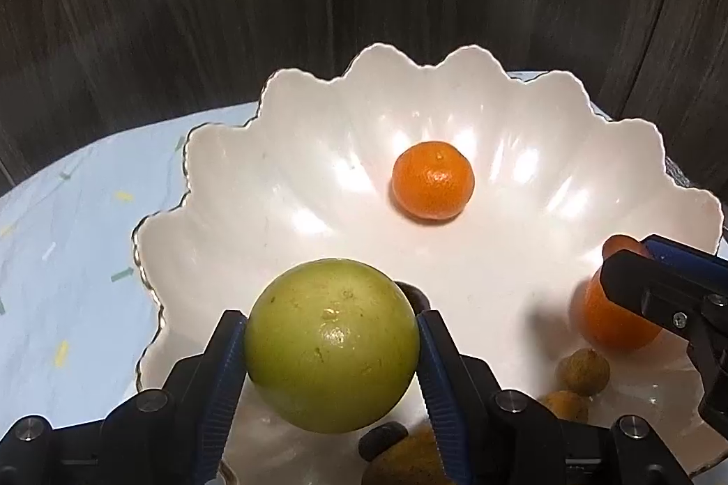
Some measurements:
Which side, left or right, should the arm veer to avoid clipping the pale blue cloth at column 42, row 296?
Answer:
Right.
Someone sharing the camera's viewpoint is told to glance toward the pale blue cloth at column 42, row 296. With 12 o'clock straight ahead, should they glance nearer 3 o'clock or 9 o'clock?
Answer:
9 o'clock.
